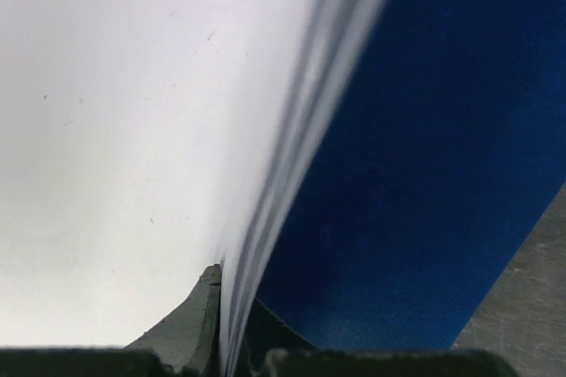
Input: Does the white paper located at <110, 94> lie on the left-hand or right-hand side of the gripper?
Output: Left
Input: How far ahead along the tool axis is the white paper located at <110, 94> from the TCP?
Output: 2.0 in
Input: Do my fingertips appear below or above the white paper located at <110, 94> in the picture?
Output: Below
